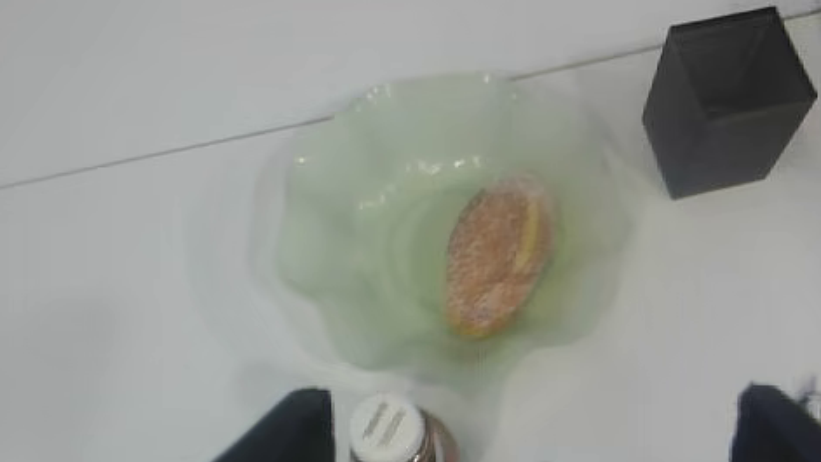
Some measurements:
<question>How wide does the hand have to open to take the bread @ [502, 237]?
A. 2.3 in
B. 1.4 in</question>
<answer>A. 2.3 in</answer>
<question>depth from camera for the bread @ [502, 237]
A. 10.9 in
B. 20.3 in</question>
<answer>B. 20.3 in</answer>
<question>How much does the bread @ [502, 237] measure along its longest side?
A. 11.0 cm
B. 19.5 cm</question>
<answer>A. 11.0 cm</answer>
